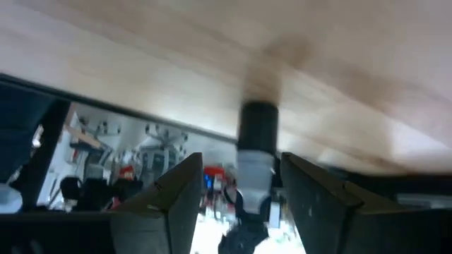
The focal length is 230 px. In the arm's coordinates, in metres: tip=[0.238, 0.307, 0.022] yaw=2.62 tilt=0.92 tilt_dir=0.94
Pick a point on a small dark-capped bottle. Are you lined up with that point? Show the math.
Small dark-capped bottle: pixel (256, 152)
Spot straight below the gripper: (254, 110)
Error right in the image: about 0.002 m
Error up in the image: about 0.009 m (as if seen from straight overhead; perspective puts the point's pixel below the landing spot)
Image right, in the arm's axes = (cos(yaw), sin(yaw)) = (cos(2.62), sin(2.62)) = (-0.867, 0.498)
Image up, in the arm's axes = (-sin(yaw), cos(yaw)) = (-0.498, -0.867)
Move = error right * image right + error up * image up = 0.002 * (-0.867, 0.498) + 0.009 * (-0.498, -0.867) = (-0.006, -0.007) m
Goal = tip + move = (0.238, 0.307) + (-0.006, -0.007) = (0.232, 0.300) m
Length of the move = sqrt((-0.006)^2 + (-0.007)^2) = 0.009 m
Lined up (within 0.02 m)? 0.009 < 0.02, so yes
